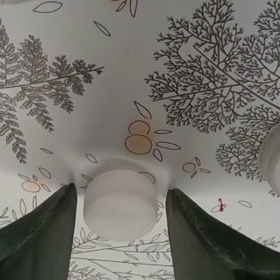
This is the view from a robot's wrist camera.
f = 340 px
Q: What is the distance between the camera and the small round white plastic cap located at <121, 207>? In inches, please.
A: 5.5 in
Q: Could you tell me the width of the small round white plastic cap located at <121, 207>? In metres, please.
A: 0.031 m
